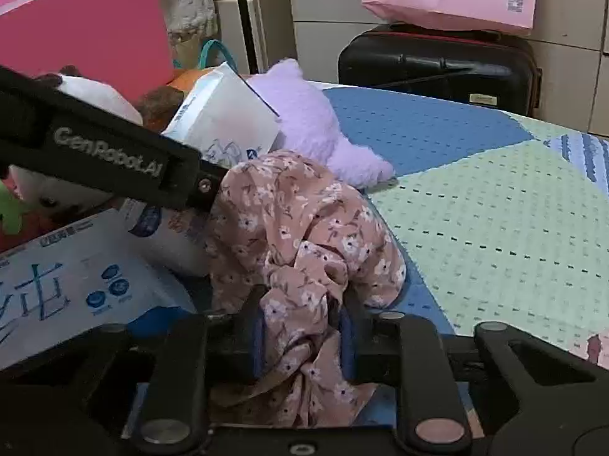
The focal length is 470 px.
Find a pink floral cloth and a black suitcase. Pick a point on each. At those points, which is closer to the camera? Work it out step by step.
Pink floral cloth: pixel (292, 231), depth ≈ 13.7 cm
Black suitcase: pixel (494, 70), depth ≈ 70.6 cm
Depths: 13.7 < 70.6
Answer: pink floral cloth
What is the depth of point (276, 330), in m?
0.11
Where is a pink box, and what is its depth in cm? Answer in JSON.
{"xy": [97, 17], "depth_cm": 29.9}
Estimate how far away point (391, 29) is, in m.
0.86
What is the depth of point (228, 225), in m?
0.13
